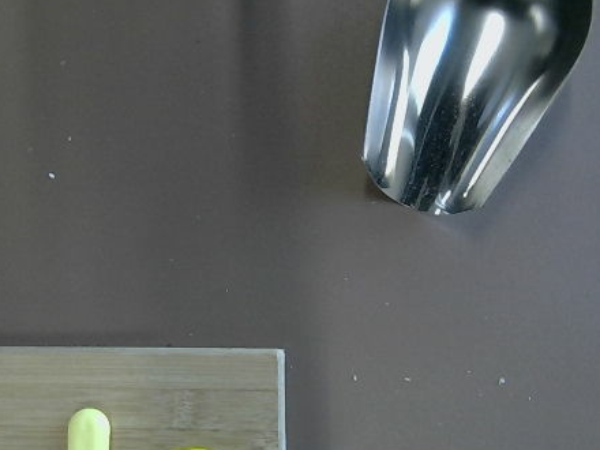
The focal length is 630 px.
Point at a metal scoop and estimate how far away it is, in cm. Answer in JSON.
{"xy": [484, 29], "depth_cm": 31.9}
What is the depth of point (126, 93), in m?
0.35
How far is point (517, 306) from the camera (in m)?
0.35
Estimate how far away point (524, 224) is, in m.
0.34
